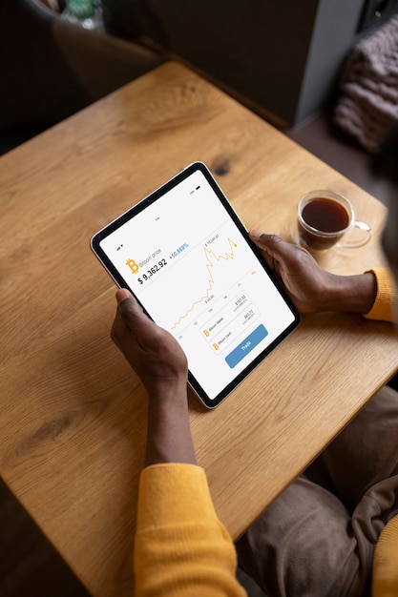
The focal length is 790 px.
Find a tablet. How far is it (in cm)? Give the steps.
Position in the image: (199, 280)
Edge pixels: (148, 196), (253, 368)
Apparent size = √((253 − 148)² + (368 − 196)²) = 202 px
Actual size ≈ 23.8 cm
Distance from the camera = focal length × actual size ÷ apparent size = 790 × 23.8 ÷ 202 = 93.1 cm
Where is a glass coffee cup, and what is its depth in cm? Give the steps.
Position in the image: (328, 221)
Edge pixels: (297, 208), (369, 237)
Apparent size = √((369 − 297)² + (237 − 208)²) = 78 px
Actual size ≈ 10.2 cm
Distance from the camera = focal length × actual size ÷ apparent size = 790 × 10.2 ÷ 78 = 103.3 cm
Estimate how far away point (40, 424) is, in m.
0.909
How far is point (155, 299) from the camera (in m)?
0.914
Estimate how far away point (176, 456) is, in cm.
87.1
